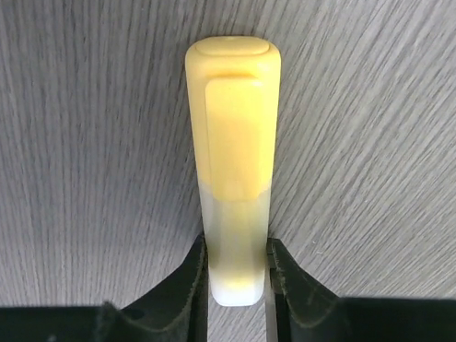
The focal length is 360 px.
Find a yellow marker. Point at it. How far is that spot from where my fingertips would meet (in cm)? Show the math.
Where the fingertips would meet: pixel (242, 237), depth ≈ 14.9 cm
Yellow marker: pixel (232, 71), depth ≈ 8.6 cm
Forward = object depth - fingertip depth = 8.6 - 14.9 = -6.3 cm
Right of the fingertips ≈ -0.1 cm
Down from the fingertips ≈ -4.7 cm
Straight-line distance = √(forward² + right² + down²) = √((-6.3)² + (-0.1)² + (-4.7)²) = 7.9 cm
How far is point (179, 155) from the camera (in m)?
0.12
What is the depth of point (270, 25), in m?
0.09
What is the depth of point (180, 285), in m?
0.09
